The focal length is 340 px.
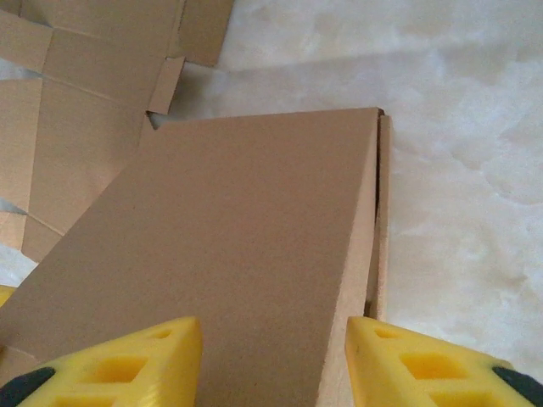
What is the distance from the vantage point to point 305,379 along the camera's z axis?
3.53 inches

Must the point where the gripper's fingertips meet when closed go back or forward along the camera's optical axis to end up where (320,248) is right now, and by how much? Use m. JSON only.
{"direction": "forward", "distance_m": 0.028}

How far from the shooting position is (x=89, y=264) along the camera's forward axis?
14.7cm

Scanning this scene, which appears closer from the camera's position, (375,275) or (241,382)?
(241,382)

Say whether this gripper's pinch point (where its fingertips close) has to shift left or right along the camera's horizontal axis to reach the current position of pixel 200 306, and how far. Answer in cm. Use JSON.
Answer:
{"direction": "left", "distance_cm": 2.5}

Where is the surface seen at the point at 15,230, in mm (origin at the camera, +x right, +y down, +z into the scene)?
(-300, 27, 386)

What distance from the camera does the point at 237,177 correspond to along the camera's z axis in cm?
16.2

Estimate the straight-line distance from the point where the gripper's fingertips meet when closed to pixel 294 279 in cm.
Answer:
2.5

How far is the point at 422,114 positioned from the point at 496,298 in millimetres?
123

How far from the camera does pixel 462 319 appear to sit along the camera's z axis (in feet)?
0.688

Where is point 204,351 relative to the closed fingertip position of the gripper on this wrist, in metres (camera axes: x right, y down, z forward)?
(-0.021, 0.009, 0.008)

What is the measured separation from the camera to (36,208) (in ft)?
1.205

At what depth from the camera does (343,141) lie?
161 millimetres

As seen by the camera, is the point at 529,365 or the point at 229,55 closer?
the point at 529,365

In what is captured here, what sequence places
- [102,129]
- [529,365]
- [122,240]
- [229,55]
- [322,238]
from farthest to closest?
[102,129] > [229,55] > [529,365] > [122,240] > [322,238]

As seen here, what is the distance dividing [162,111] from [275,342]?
215 mm

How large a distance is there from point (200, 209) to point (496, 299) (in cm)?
18.5

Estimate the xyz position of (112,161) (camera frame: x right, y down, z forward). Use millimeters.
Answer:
(-151, -43, 315)

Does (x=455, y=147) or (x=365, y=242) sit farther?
(x=455, y=147)

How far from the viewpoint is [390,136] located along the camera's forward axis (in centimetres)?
18.4

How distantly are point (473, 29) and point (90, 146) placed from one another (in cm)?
32.7

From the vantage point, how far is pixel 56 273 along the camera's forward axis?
148 millimetres

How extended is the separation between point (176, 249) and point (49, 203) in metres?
0.297

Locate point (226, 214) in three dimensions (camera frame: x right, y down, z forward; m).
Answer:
(-0.020, 0.003, 0.146)

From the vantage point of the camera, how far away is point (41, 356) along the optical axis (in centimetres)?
11.7

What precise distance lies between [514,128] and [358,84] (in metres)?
0.096

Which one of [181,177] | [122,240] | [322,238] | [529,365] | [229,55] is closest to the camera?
[322,238]
